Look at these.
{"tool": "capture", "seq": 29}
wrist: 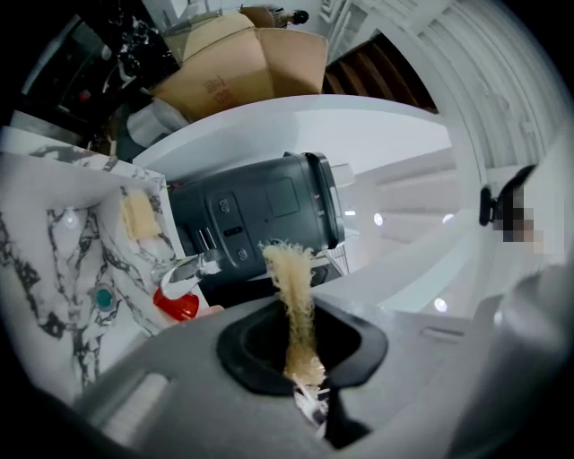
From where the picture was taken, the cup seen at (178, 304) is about 20.6 centimeters away.
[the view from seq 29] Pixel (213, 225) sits 56.6 centimeters from the camera.
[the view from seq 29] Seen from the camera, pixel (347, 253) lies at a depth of 600.4 centimeters.
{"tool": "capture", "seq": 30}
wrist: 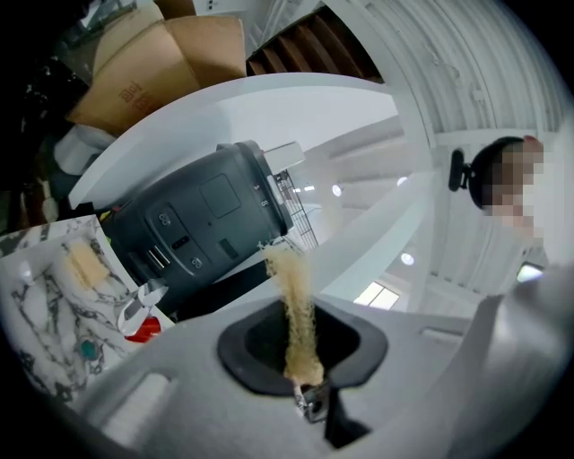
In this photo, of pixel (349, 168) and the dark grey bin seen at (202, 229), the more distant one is pixel (349, 168).
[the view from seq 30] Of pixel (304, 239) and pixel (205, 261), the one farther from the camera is pixel (304, 239).
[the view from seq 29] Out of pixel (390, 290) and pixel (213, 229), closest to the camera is pixel (390, 290).
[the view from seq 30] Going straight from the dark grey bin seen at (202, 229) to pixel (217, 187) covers 19.3 centimeters.
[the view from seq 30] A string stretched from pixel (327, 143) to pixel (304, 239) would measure 464.1 centimeters.
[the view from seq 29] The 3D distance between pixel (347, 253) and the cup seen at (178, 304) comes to 652.3 centimeters.
